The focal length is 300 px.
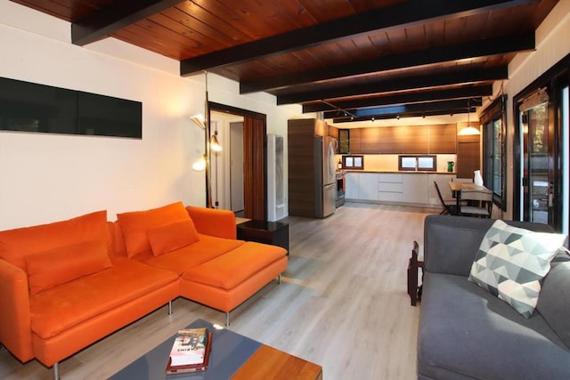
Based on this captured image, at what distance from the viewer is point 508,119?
4328 millimetres

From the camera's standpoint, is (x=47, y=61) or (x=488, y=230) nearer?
(x=488, y=230)

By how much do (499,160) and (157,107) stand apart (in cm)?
562

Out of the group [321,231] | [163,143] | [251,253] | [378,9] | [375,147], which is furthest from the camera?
[375,147]

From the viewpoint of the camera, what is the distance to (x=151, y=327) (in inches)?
96.1

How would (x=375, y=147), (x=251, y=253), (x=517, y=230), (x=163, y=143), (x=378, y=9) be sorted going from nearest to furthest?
(x=517, y=230) < (x=378, y=9) < (x=251, y=253) < (x=163, y=143) < (x=375, y=147)

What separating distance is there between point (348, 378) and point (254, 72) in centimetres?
394

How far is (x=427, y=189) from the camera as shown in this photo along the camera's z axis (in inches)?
316

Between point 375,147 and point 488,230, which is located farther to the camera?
point 375,147

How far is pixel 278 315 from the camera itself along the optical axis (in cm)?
261

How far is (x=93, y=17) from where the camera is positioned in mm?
2535

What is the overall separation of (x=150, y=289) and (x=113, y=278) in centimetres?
30

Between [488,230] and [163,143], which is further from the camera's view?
[163,143]

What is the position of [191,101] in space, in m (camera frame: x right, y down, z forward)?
(-1.26, -1.20, 4.05)

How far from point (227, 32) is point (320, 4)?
101 centimetres

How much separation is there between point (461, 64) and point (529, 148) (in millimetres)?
1401

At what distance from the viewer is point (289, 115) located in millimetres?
6711

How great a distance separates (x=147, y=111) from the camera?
3.44 m

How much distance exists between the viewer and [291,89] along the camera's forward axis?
18.1ft

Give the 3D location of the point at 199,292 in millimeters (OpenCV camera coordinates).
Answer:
(-722, 861, 2506)

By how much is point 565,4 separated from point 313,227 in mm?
4436

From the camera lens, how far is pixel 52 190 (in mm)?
2641

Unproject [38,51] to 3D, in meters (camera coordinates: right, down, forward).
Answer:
(-2.10, -1.18, 2.54)
